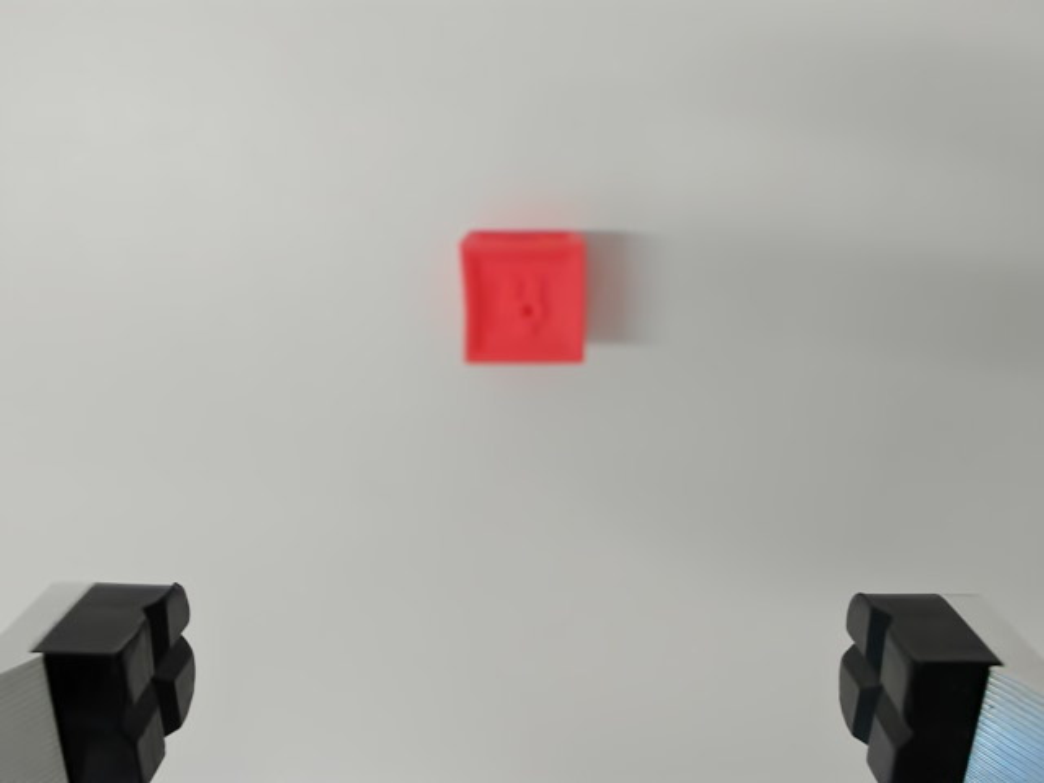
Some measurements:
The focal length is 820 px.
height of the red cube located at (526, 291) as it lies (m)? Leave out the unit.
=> 0.050
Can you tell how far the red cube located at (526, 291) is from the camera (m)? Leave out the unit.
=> 0.359
